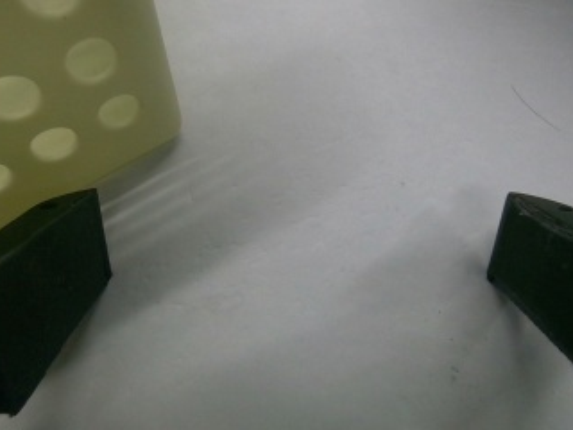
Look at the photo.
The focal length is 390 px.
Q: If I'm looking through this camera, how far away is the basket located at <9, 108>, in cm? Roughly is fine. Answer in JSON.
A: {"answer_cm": 7}
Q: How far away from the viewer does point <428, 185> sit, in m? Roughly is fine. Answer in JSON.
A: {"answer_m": 0.11}
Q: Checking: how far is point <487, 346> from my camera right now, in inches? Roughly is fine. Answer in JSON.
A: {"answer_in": 4}
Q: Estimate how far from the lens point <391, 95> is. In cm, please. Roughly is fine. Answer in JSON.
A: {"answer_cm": 12}
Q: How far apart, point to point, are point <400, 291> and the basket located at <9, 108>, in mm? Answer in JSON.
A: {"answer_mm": 91}
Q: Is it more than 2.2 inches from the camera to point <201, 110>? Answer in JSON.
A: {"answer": true}
